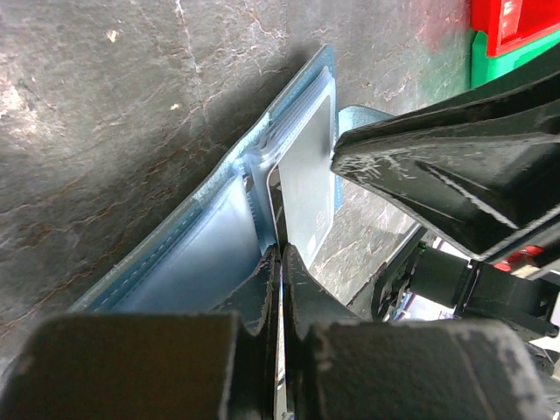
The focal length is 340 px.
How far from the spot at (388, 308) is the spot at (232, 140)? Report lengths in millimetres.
~321 millimeters
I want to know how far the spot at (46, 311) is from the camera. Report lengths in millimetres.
It's 96 millimeters away.
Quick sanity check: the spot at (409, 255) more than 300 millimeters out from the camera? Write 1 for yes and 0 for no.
1
